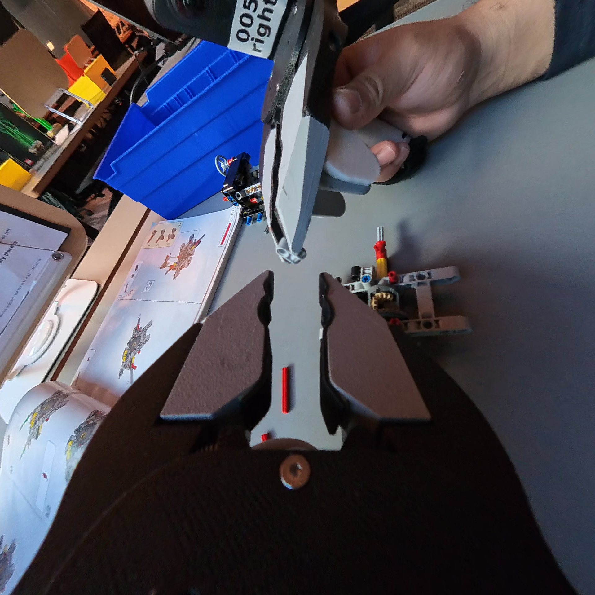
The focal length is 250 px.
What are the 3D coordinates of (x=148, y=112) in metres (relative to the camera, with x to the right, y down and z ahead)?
(-0.257, -0.319, 0.430)

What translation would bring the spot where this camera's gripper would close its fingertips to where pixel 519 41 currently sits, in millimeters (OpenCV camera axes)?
(150, -157, 16)

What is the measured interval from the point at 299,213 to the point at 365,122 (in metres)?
0.08

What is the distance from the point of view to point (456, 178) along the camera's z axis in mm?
193

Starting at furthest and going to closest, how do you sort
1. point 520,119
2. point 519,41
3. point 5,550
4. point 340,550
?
point 5,550
point 520,119
point 519,41
point 340,550

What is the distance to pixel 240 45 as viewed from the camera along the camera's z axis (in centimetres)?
17.1

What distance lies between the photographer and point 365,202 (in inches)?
8.86

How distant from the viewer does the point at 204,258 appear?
0.30 metres

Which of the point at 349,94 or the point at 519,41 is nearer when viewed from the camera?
the point at 349,94

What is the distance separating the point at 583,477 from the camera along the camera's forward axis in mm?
104

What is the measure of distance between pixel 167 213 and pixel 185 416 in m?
0.40

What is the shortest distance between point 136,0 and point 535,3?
81.6 centimetres

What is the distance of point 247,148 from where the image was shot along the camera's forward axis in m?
0.31

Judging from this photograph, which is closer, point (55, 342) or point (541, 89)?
point (541, 89)

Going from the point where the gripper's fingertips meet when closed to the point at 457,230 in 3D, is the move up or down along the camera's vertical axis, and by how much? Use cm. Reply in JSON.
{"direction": "up", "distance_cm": 3.2}

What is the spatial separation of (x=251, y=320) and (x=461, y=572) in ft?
0.26

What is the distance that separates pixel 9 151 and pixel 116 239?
1550 mm

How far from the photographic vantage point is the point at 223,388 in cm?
7.0

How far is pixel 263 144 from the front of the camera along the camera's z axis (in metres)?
0.19

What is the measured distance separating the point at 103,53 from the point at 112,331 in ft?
15.35

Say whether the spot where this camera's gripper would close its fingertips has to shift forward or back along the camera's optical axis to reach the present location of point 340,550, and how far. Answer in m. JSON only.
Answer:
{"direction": "back", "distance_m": 0.112}

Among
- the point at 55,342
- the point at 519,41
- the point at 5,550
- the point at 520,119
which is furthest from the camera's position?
the point at 55,342

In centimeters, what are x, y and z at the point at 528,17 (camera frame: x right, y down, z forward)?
(14.9, -18.1, 16.1)

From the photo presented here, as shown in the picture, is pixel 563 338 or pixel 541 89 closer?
pixel 563 338

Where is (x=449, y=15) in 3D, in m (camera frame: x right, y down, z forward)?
(0.174, -0.322, 0.285)

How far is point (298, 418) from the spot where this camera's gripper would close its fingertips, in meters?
0.10

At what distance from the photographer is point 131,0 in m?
0.56
